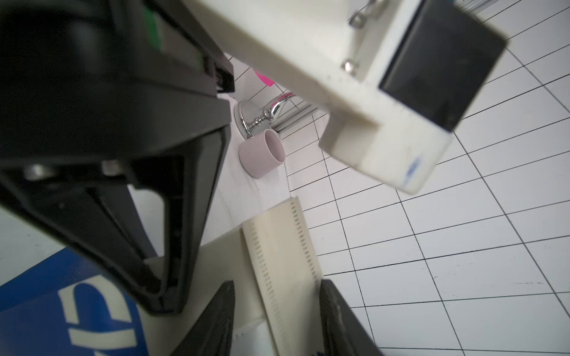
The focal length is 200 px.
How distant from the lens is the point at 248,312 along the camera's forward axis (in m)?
0.089

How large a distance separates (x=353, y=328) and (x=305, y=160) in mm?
657

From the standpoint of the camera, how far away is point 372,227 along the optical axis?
53.4cm

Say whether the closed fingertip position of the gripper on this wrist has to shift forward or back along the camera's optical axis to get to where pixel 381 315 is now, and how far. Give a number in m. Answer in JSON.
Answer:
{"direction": "forward", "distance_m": 0.378}

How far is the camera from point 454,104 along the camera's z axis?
2.31 inches

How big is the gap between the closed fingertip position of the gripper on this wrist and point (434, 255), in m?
0.512

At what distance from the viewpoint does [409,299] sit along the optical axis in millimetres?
451

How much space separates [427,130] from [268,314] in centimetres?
8.9

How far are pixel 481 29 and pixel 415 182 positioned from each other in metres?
0.041

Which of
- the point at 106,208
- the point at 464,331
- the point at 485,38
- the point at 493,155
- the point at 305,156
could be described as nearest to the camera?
the point at 485,38

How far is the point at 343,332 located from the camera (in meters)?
0.065

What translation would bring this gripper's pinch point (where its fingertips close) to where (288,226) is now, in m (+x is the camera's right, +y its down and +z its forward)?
(0.005, -0.028, 0.002)

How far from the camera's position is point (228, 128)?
0.277ft

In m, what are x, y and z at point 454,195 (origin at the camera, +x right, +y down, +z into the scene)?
(0.407, 0.038, 0.456)

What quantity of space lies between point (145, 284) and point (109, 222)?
0.028 metres

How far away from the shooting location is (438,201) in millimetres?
469

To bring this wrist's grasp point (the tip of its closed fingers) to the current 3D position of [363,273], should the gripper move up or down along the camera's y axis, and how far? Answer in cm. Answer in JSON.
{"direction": "down", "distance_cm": 18.1}

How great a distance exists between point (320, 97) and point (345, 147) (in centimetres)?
1.7

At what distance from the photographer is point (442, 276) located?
430 mm

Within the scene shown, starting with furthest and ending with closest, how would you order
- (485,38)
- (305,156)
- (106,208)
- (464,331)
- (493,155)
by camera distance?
(305,156) → (493,155) → (464,331) → (106,208) → (485,38)

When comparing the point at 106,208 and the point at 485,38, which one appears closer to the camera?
the point at 485,38

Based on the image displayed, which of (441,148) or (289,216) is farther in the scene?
(289,216)

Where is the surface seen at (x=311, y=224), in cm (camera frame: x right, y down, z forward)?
(11.0, 13.7, 62.9)

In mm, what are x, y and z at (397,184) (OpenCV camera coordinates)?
(38, 2, 63)

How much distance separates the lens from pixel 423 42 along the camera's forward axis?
2.11 inches

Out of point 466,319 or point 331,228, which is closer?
point 466,319

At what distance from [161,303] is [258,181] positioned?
18.41 inches
